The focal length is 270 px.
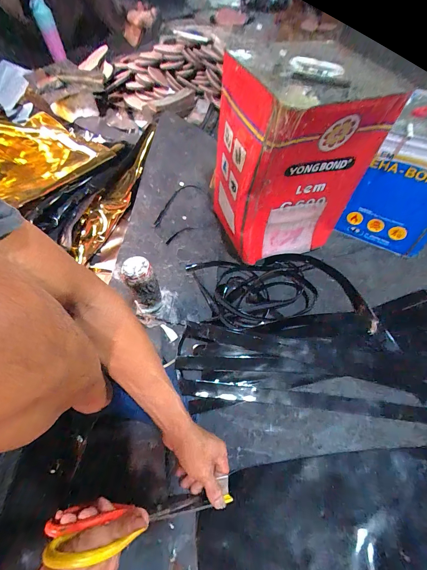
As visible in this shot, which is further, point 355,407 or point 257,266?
point 257,266

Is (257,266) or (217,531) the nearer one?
(217,531)

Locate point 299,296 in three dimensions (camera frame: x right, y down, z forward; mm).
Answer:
(190, 27, 592)

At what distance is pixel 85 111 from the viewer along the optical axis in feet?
3.439

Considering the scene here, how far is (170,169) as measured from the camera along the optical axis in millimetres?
758

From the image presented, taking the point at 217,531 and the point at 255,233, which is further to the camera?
the point at 255,233

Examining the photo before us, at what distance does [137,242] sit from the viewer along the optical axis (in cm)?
66.1

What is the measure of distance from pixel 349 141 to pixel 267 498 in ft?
1.975

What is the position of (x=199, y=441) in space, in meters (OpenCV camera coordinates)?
(-0.021, 0.225, 0.382)

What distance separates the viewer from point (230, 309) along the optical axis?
21.71 inches

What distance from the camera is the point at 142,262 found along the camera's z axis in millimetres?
450

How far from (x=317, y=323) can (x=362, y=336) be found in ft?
0.283

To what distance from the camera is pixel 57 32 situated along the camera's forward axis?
1.564 m

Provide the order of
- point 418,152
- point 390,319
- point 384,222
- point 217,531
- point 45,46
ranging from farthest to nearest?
point 45,46, point 384,222, point 390,319, point 418,152, point 217,531

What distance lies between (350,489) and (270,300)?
0.347m

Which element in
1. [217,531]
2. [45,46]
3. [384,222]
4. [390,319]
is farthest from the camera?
[45,46]

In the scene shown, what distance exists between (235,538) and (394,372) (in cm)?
39.4

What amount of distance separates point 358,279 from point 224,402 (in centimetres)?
40.1

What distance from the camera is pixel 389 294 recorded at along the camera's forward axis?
1.916ft

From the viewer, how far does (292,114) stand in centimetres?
35.1

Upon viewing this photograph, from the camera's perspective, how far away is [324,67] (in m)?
0.428

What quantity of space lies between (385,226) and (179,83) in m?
0.990

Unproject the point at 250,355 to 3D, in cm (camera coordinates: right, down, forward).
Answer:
(7.4, 13.9, 52.7)
